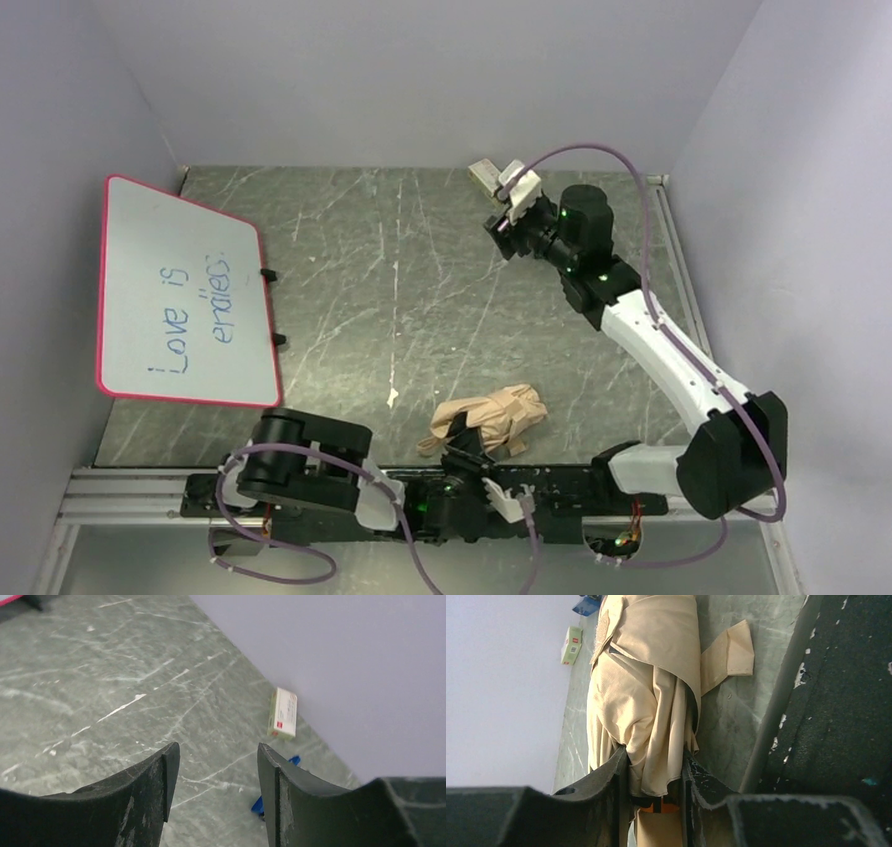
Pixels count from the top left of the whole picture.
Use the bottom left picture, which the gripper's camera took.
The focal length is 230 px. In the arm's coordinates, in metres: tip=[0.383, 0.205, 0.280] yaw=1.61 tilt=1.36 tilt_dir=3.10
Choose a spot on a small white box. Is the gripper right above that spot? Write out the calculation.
Small white box: at (284, 713)
Going straight down, the gripper lands at: (159, 801)
Error right in the image ~ 0.238 m
Error up in the image ~ 0.196 m
Image right, in the arm's axes = (cos(yaw), sin(yaw)) = (cos(1.61), sin(1.61)) = (-0.039, 0.999)
Image up, in the arm's axes = (-sin(yaw), cos(yaw)) = (-0.999, -0.039)
Move = error right * image right + error up * image up = 0.238 * (-0.039, 0.999) + 0.196 * (-0.999, -0.039) = (-0.205, 0.230) m
New position = tip + move = (0.383, 0.205) + (-0.205, 0.230) = (0.178, 0.435) m
Distance to move = sqrt((-0.205)**2 + 0.230**2) = 0.308 m
Lined up (within 0.02 m)? 0.308 >= 0.02, so no
